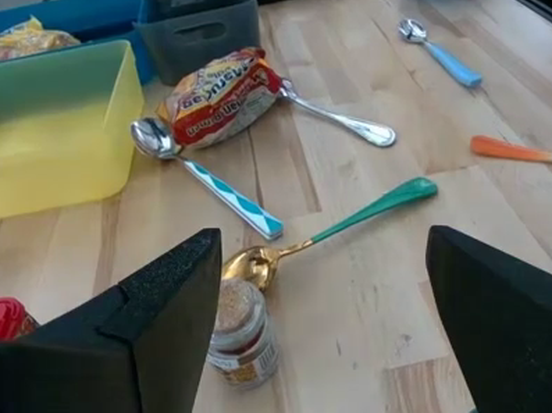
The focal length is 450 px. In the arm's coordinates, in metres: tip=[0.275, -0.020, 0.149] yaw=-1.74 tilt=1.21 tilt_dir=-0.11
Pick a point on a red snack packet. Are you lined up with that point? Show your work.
Red snack packet: at (223, 93)
Spot straight below the gripper: below the picture
Error right in the picture ≈ -0.084 m
Error up in the picture ≈ 0.273 m
Picture right, in the arm's axes = (cos(yaw), sin(yaw)) = (cos(-1.74), sin(-1.74)) = (-0.168, -0.986)
Picture up, in the arm's axes = (-sin(yaw), cos(yaw)) = (0.986, -0.168)
Move = error right × picture right + error up × picture up = -0.084 × (-0.168, -0.986) + 0.273 × (0.986, -0.168) = (0.283, 0.037) m
New position = tip + move = (0.275, -0.020) + (0.283, 0.037) = (0.558, 0.017) m
Distance to move = √(0.283² + 0.037²) = 0.285 m
Lined up (within 0.02 m)? 0.285 ≥ 0.02, so no
